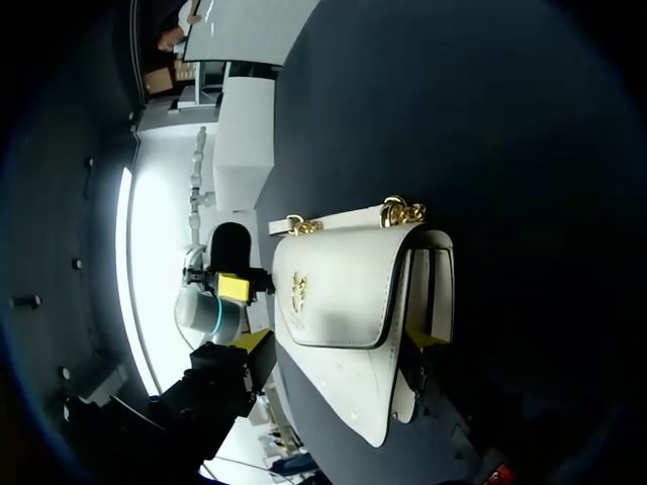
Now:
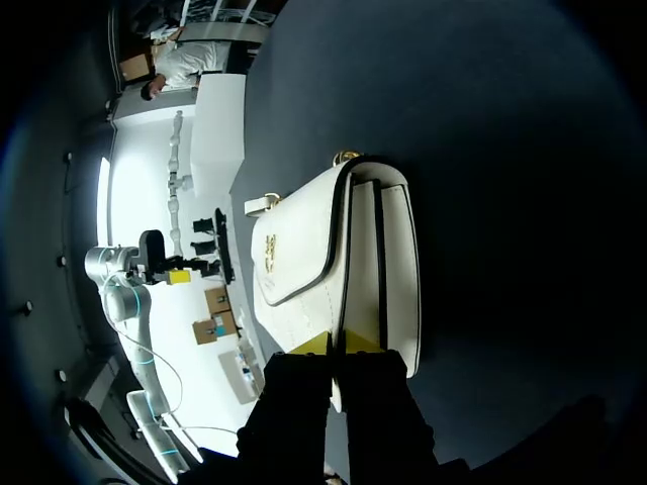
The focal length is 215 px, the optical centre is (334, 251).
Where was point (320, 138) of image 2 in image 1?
[391, 119]
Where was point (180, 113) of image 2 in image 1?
[204, 129]
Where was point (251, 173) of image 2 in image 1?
[282, 181]
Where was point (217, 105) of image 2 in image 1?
[245, 109]
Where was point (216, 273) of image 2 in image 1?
hidden
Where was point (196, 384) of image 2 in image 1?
hidden
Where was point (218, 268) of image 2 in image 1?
hidden
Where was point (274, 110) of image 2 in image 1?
[314, 104]
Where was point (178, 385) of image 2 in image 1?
hidden
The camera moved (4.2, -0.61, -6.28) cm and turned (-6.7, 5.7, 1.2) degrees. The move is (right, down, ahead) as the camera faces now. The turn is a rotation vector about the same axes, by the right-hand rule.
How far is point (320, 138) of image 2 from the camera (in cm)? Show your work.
In image 1: (391, 119)
Lens distortion: too large to triangulate
Estimated depth ~ 19.3 cm
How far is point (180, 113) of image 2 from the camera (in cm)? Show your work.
In image 1: (204, 129)
Lens distortion: too large to triangulate
Estimated depth ~ 151.5 cm
